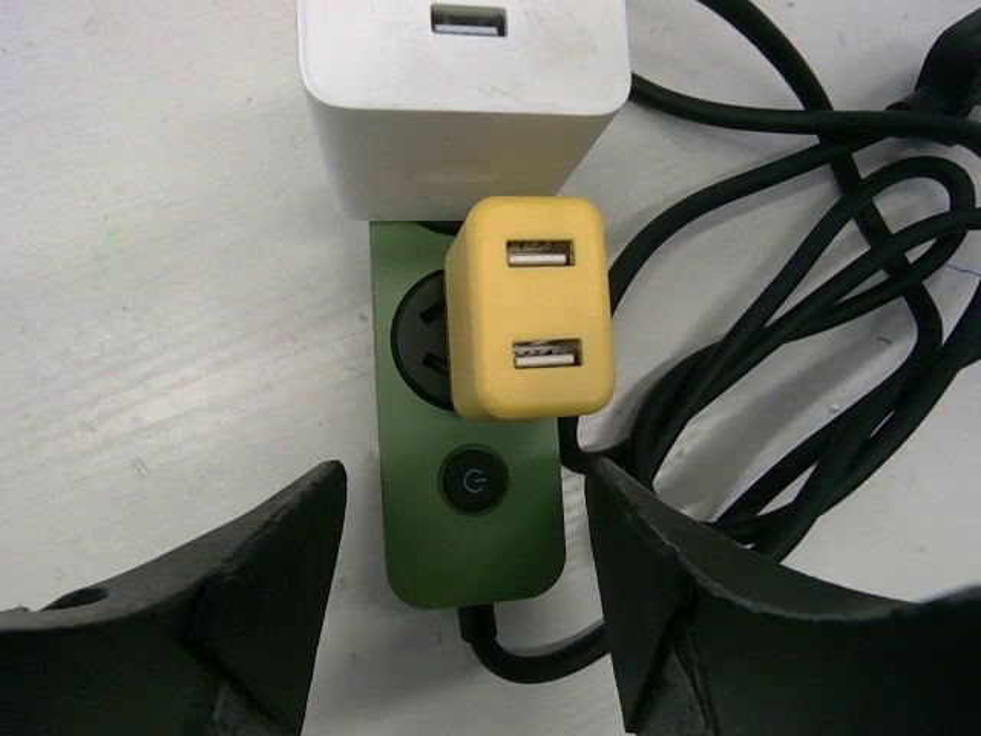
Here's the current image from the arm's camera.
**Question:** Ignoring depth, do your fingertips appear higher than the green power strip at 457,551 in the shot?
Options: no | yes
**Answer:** yes

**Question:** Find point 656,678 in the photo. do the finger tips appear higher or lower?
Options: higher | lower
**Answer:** higher

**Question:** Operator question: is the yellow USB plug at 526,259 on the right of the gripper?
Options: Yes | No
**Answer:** Yes

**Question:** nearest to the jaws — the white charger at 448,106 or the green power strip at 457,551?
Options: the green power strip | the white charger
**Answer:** the green power strip

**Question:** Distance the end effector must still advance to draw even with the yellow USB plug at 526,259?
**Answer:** 0.6cm

